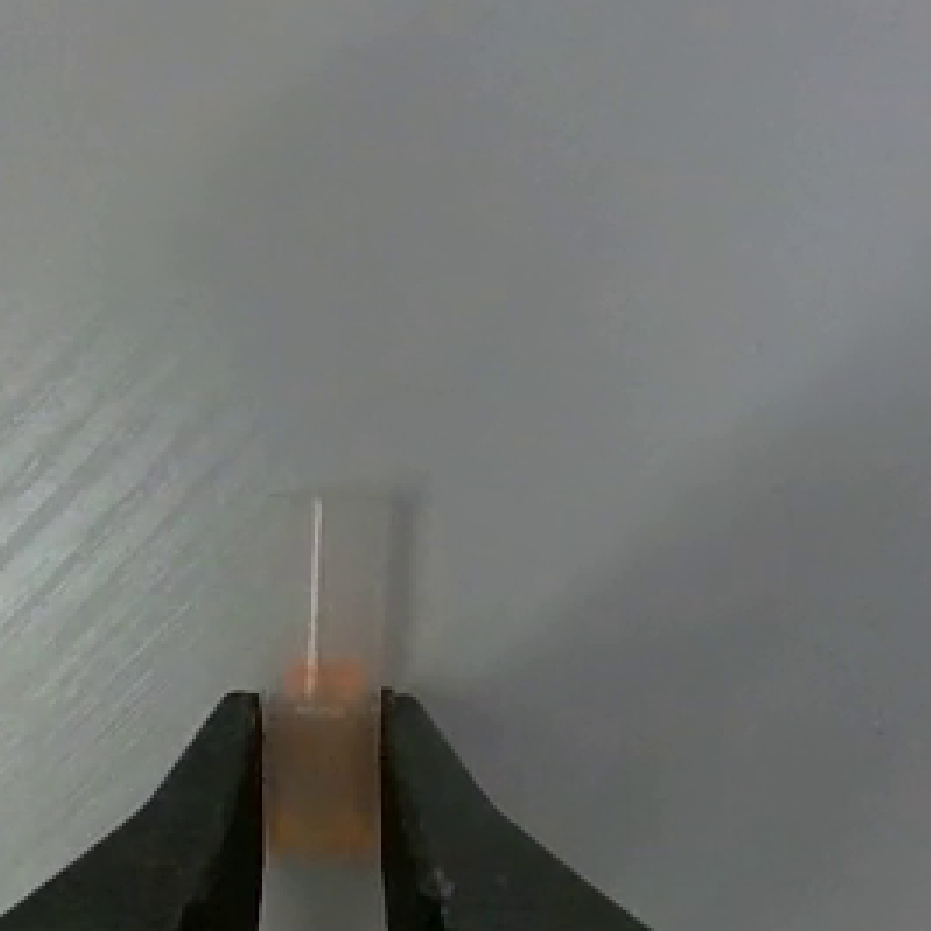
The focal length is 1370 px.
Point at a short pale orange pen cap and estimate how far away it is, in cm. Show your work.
Location: (320, 705)
Opposite edges: (317, 851), (335, 491)
Span in the image = √((335 - 317)² + (851 - 491)²) = 360 px
Actual span ≈ 4.0 cm
Depth = focal length × actual span / span in the image = 1370 × 4.0 / 360 = 15.2 cm
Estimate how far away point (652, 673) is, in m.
0.150
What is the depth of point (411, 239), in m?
0.153
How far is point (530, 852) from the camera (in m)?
0.101
